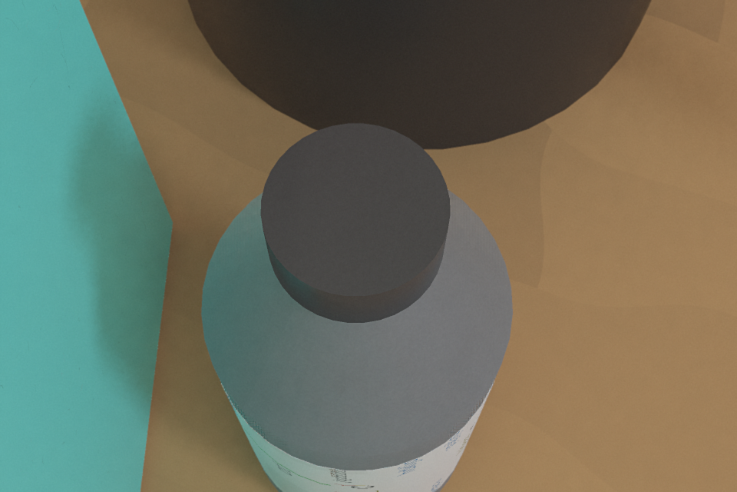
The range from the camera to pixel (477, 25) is 26.7 centimeters.
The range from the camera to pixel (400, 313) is 17.6 centimeters.
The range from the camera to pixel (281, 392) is 18.9 centimeters.
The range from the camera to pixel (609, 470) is 29.4 centimeters.
